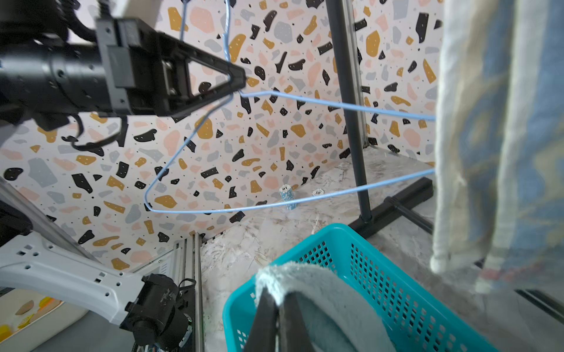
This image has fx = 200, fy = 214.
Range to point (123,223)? It's 61.6cm away.
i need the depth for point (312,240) That's 37.9cm.
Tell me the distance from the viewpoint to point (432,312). Maybe 24.2cm.
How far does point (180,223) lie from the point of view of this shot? It's 68.0cm away.
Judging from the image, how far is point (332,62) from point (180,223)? Around 73.8cm, point to point.
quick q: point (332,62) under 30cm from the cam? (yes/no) no
